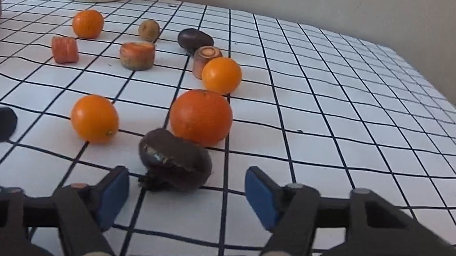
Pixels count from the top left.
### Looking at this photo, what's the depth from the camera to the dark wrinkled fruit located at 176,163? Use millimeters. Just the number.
158

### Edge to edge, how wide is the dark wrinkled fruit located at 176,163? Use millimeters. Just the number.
39

